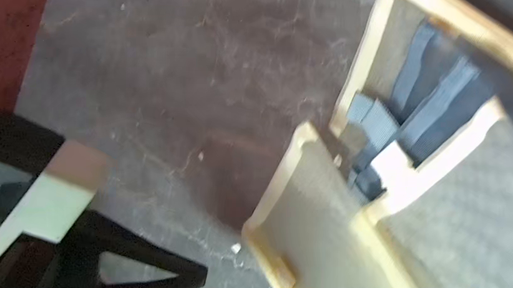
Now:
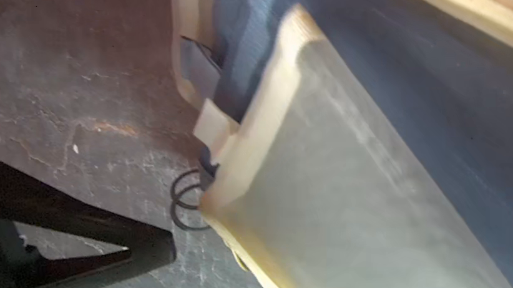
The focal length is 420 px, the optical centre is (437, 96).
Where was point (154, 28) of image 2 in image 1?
[310, 75]
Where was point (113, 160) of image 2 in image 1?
[241, 171]
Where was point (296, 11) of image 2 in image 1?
[494, 99]
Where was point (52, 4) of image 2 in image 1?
[208, 38]
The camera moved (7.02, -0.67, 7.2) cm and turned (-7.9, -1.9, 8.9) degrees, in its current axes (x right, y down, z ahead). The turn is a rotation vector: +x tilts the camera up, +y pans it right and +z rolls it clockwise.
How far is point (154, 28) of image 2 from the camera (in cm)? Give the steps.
In image 1: (310, 75)
Lens distortion: small
Corrected for the turn = (310, 75) rotated by (7.9, 1.9, -8.9) degrees = (317, 36)
Disparity in x = 317 - 154 = 163 px
Pixels from centre = 317 - 437 = -120 px
Depth = (focal length · move right - pixels from centre · move ahead) / disparity = (420 · 7.02 - (-120) · 7.2) / 163 = (2948.4 - (-864)) / 163 = 3812.4 / 163 = 23.4 cm
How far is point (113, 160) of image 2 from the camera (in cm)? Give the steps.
In image 1: (241, 171)
Lens distortion: small
Corrected for the turn = (241, 171) rotated by (7.9, 1.9, -8.9) degrees = (270, 139)
Disparity in x = 270 - 113 = 157 px
Pixels from centre = 270 - 437 = -167 px
Depth = (focal length · move right - pixels from centre · move ahead) / disparity = (420 · 7.02 - (-167) · 7.2) / 157 = (2948.4 - (-1202.4)) / 157 = 4150.8 / 157 = 26.4 cm
